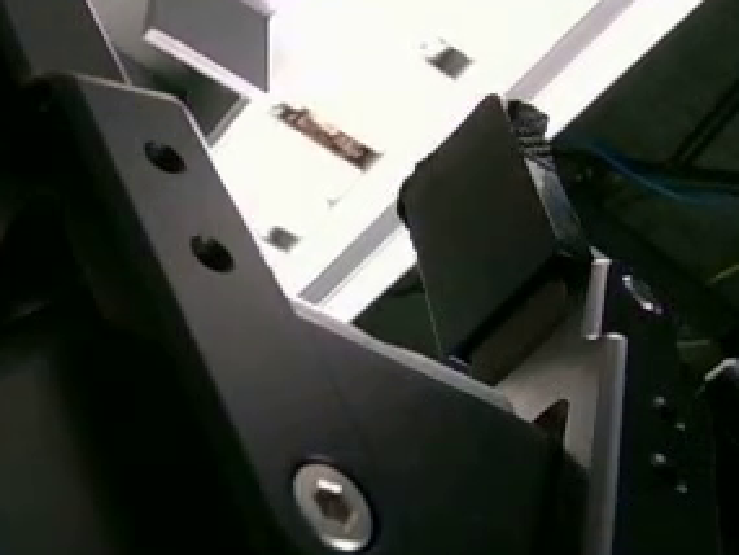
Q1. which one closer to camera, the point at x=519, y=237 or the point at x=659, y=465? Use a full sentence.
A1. Between the point at x=519, y=237 and the point at x=659, y=465, the one closer to the camera is the point at x=659, y=465.

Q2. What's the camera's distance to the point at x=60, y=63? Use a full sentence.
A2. The camera sees the point at x=60, y=63 at a depth of 3.8 inches.

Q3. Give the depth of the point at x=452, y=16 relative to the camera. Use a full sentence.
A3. The point at x=452, y=16 is at a depth of 11.2 inches.

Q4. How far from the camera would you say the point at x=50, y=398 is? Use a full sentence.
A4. Judging by eye, the point at x=50, y=398 is 2.9 inches from the camera.

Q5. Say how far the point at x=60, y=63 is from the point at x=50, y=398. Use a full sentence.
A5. The distance separating the point at x=60, y=63 and the point at x=50, y=398 is roughly 1.5 inches.

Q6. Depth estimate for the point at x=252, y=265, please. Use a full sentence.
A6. The point at x=252, y=265 sits 3.4 inches from the camera.

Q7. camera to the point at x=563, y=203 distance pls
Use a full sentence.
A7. The camera is separated from the point at x=563, y=203 by 5.8 inches.

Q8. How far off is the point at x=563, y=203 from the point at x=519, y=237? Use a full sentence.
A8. As the crow flies, the point at x=519, y=237 to the point at x=563, y=203 is 0.4 inches.

